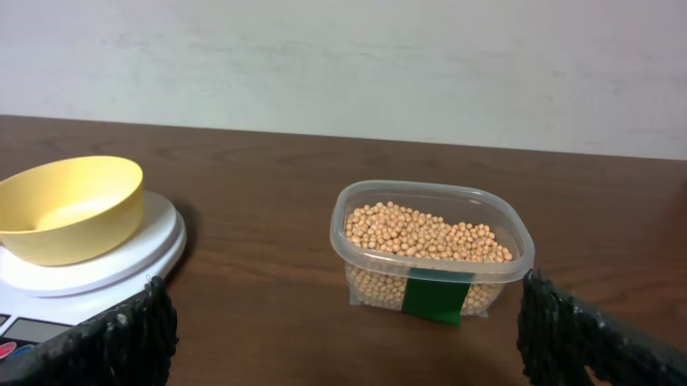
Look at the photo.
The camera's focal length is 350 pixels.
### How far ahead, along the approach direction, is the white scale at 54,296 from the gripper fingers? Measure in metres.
0.135 m

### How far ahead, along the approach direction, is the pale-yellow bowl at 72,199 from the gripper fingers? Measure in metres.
0.223 m

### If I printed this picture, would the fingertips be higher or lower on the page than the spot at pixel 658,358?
higher

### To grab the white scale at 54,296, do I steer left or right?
left

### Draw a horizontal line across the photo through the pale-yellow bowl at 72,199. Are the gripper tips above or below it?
below

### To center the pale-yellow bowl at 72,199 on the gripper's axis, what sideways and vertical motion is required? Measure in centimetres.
25.7 cm to the left / 7.3 cm down

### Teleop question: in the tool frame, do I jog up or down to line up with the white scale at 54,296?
down

